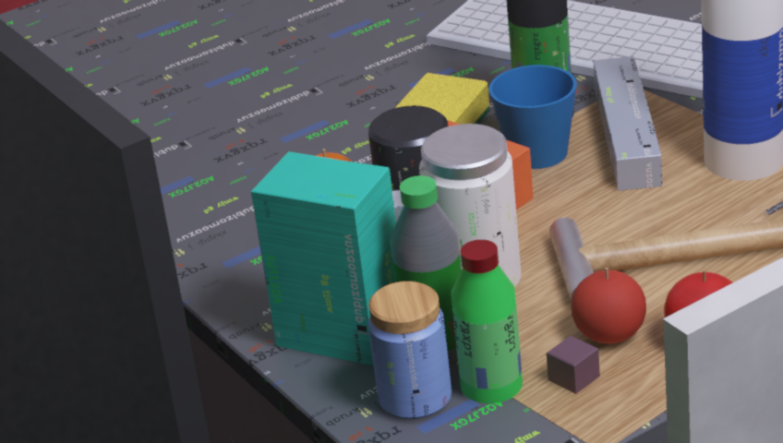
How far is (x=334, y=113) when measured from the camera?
80.83 inches

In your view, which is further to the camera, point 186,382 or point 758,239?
point 758,239

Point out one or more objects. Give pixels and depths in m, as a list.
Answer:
- hammer (656, 247): 1.740 m
- box (627, 124): 1.901 m

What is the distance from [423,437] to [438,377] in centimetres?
5.0

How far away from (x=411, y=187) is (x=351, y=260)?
81 mm

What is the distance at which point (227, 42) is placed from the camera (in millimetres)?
2218

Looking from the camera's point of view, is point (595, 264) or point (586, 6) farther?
point (586, 6)

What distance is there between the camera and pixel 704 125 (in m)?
1.869

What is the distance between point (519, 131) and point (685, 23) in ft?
1.042

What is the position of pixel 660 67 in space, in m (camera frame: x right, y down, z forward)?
(0.280, -0.160, 2.036)

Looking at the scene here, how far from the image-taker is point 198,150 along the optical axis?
2017mm

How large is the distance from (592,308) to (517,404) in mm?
104

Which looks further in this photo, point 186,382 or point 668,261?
point 668,261

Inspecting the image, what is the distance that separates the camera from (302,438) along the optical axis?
311.4 cm

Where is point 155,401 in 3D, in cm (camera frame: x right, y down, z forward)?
(-15.6, 11.9, 129.1)

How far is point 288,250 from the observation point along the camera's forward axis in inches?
64.62

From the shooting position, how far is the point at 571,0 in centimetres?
221.9

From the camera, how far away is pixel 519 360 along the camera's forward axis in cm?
161.0
